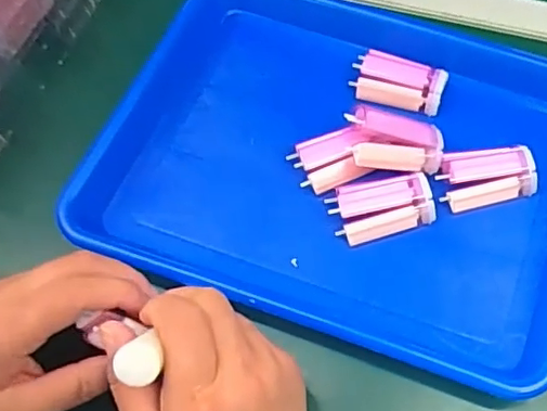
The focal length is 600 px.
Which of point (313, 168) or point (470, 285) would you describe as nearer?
point (470, 285)

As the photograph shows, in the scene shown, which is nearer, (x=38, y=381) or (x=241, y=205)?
(x=38, y=381)

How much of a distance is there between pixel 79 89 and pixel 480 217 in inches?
12.96

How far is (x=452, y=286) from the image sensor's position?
15.12 inches

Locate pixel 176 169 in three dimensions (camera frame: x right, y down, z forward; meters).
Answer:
(-0.067, -0.025, 0.449)

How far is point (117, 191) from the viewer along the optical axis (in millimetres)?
436

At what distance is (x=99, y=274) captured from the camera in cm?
35.2

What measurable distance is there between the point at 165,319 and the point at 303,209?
156 millimetres

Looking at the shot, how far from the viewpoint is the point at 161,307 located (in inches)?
11.85

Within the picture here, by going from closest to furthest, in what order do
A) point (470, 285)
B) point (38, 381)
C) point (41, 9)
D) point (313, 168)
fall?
1. point (38, 381)
2. point (470, 285)
3. point (313, 168)
4. point (41, 9)

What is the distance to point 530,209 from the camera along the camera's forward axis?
39.9cm

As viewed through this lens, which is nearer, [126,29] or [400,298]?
[400,298]

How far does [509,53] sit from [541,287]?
18.2 centimetres

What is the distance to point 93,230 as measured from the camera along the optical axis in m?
0.416

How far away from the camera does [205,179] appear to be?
445 mm

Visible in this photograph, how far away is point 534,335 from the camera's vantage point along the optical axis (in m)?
0.349

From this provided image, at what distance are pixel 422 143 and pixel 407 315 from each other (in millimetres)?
118

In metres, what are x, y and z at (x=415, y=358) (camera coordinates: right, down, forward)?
(0.083, 0.089, 0.343)

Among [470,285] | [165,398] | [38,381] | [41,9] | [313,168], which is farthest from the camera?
[41,9]

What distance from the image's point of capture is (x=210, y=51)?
498 mm

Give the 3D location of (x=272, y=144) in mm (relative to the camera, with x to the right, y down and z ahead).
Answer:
(1, -44, 447)

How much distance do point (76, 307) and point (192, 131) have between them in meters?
0.174

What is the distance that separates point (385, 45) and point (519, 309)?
0.236 metres
